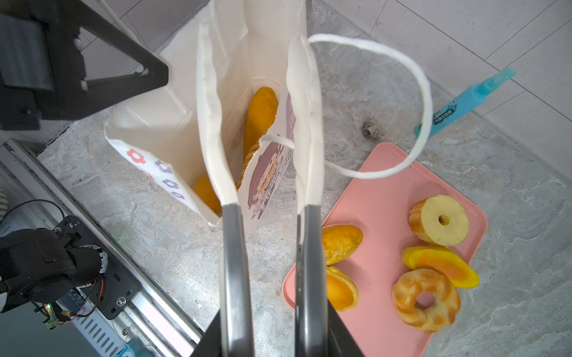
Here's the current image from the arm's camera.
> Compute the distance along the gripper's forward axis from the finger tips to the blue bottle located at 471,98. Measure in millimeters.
297
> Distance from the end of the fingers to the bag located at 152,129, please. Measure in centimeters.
18.7
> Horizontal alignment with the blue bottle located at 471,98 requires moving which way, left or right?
right
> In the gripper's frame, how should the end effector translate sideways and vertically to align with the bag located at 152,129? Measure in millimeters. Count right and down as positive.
-116, -52
